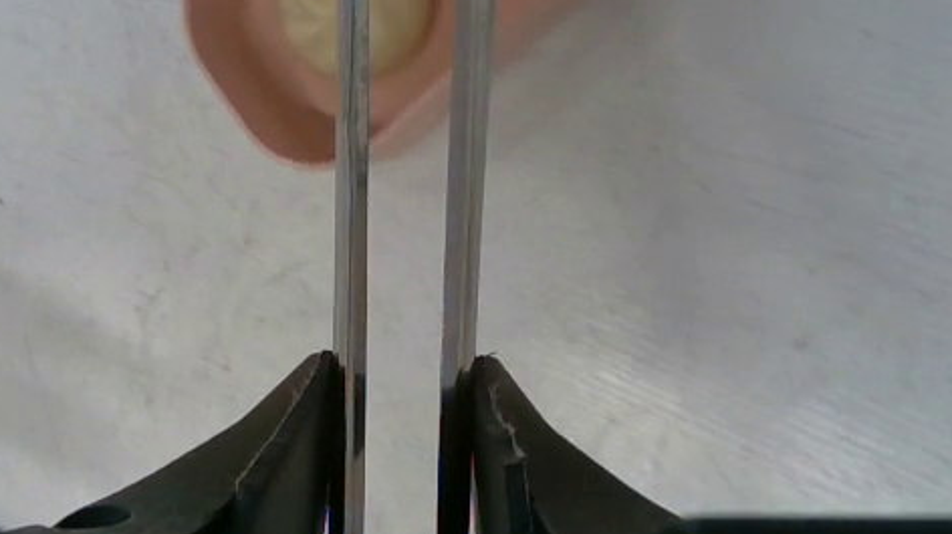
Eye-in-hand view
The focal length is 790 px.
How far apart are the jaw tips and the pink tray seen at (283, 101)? approximately 19.0 cm
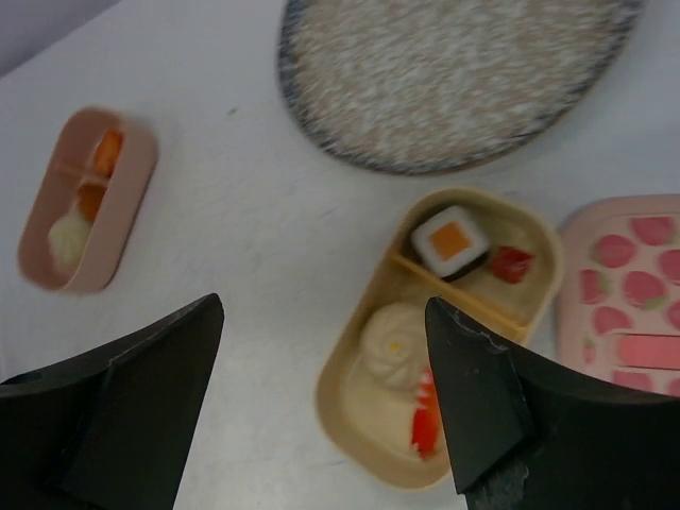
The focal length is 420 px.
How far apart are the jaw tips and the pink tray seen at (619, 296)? approximately 20.1 cm
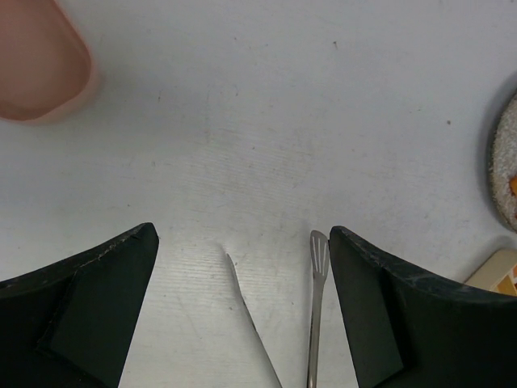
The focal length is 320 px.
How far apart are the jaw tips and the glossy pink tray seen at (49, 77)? approximately 27.2 cm
